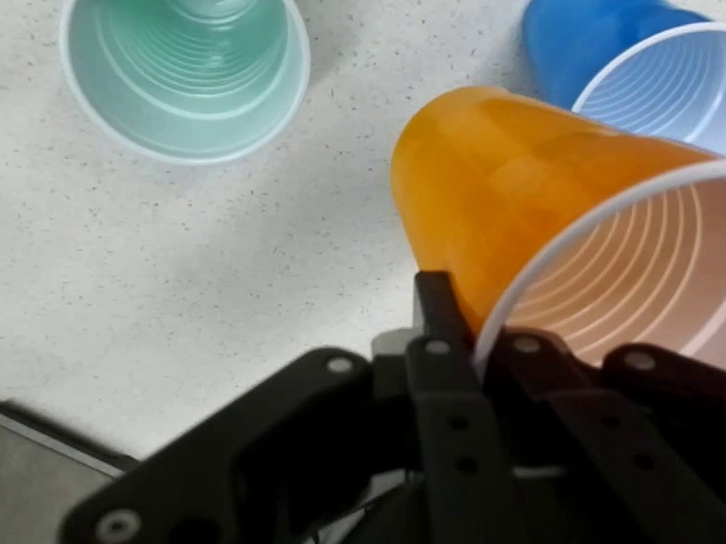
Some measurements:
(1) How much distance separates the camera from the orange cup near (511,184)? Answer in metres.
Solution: Depth: 0.152 m.
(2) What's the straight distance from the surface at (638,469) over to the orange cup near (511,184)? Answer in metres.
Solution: Roughly 0.076 m in a straight line.
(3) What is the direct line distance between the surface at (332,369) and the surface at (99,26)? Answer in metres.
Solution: roughly 0.214 m
